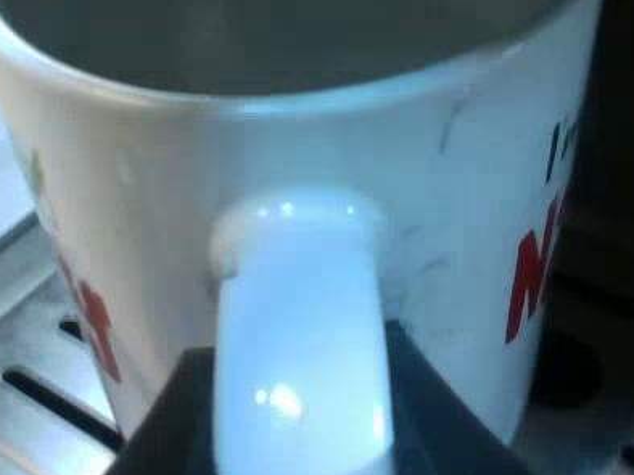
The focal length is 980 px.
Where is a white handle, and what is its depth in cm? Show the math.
Pixel: (295, 335)
Edge pixels: (215, 377), (389, 374)
Span in pixels = sqrt((389 - 215)^2 + (377 - 374)^2) = 174 px
True span ≈ 1.7 cm
Distance from the camera = focal length * true span / span in pixels = 980 * 1.7 / 174 = 9.6 cm
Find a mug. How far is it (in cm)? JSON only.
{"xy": [287, 110], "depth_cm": 10.1}
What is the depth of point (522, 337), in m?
0.153
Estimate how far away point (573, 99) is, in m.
0.127
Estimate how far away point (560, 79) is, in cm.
12.0
